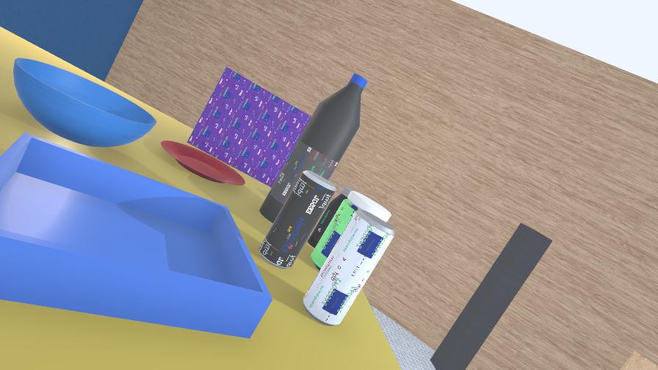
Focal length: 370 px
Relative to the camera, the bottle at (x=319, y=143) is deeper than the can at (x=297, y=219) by 16.8 cm.
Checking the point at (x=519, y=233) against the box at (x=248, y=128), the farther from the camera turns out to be the point at (x=519, y=233).
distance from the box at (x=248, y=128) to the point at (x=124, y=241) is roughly 59.2 cm
